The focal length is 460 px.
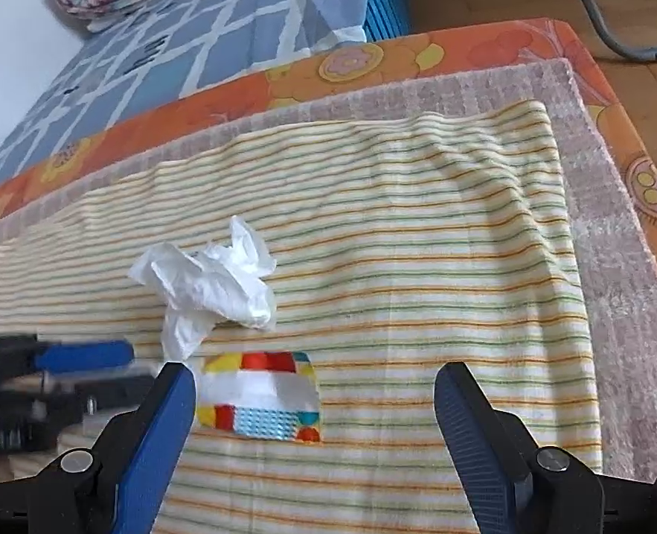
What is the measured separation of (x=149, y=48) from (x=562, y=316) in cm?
83.5

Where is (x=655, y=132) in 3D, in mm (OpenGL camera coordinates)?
(524, 207, -570)

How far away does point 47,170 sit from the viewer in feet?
1.766

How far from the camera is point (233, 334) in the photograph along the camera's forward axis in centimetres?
24.4

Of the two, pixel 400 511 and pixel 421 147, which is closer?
pixel 400 511

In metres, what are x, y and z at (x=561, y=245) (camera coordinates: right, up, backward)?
(0.111, 0.010, -0.199)

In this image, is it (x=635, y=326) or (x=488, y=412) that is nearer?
(x=488, y=412)

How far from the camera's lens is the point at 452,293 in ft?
0.688

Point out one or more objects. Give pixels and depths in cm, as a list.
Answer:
- blue checked mattress [205, 39]: 63.2 cm
- wrapper [260, 403]: 21.4 cm
- blanket [398, 278]: 22.3 cm
- tissue [212, 284]: 21.1 cm

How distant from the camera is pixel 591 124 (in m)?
0.242

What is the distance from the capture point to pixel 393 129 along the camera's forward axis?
0.942ft

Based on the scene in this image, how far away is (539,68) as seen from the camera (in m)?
0.269

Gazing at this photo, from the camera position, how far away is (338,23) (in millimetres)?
467

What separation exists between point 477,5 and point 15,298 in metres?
1.116

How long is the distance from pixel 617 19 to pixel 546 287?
932 millimetres

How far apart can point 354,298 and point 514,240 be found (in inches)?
3.32

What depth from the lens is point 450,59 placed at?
343 mm

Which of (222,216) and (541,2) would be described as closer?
(222,216)
